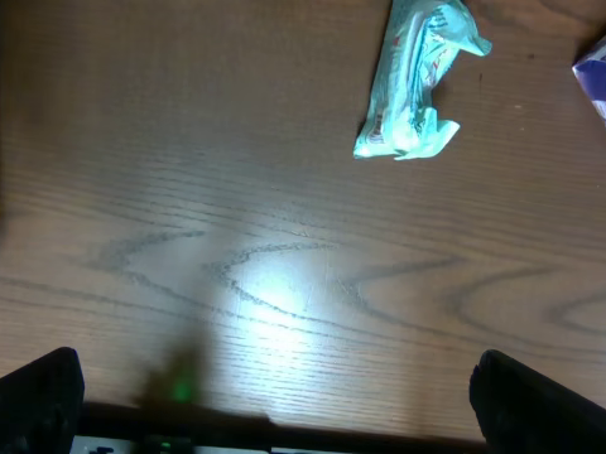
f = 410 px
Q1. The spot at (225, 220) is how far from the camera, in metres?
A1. About 0.335 m

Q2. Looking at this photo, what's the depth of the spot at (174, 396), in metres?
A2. About 0.391 m

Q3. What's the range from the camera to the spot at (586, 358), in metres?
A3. About 0.405 m

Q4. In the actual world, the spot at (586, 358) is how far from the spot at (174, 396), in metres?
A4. About 0.397 m

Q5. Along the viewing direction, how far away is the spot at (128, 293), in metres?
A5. About 0.351 m

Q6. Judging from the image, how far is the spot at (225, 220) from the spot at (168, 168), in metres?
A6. About 0.061 m

